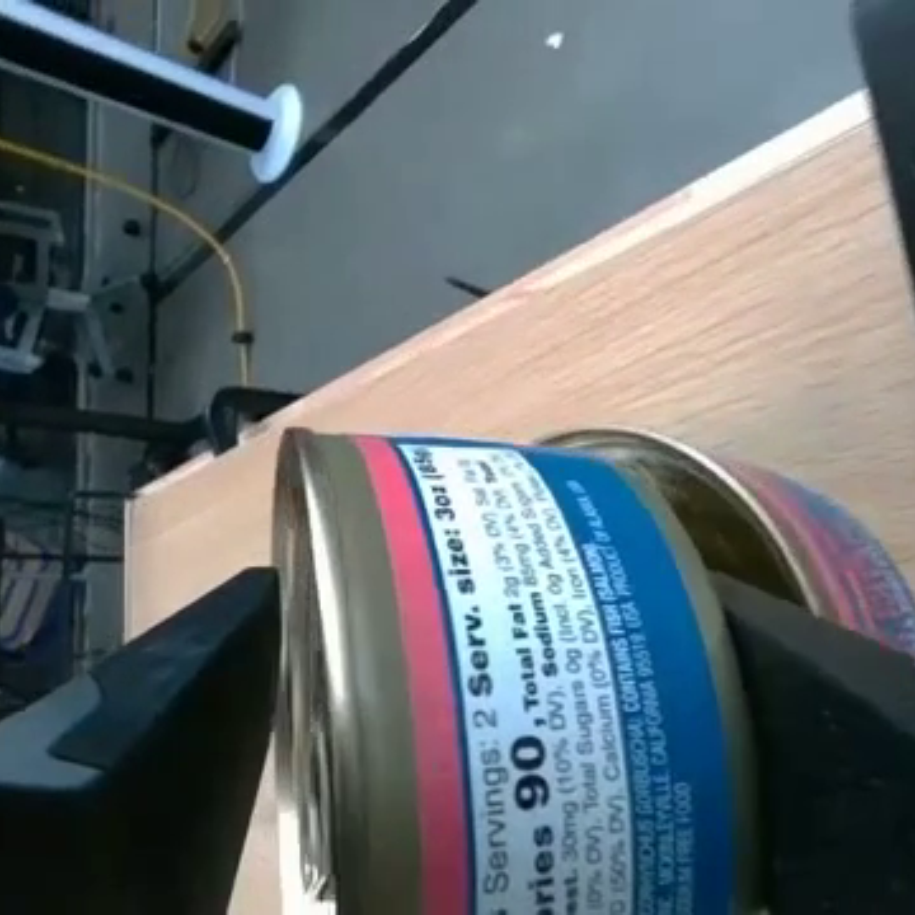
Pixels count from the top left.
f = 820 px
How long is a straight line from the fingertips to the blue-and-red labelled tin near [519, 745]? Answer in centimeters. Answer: 3.6 cm.
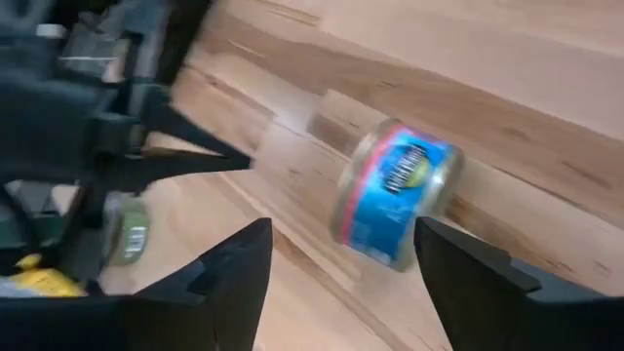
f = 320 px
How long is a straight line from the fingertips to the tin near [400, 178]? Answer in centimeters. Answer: 6.1 cm.
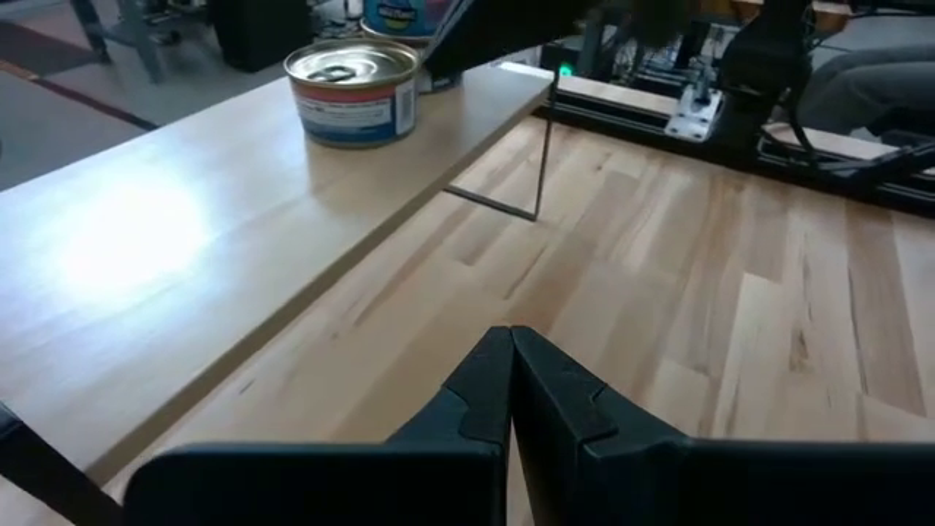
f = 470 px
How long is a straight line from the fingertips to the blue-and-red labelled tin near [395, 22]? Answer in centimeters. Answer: 29.8 cm.
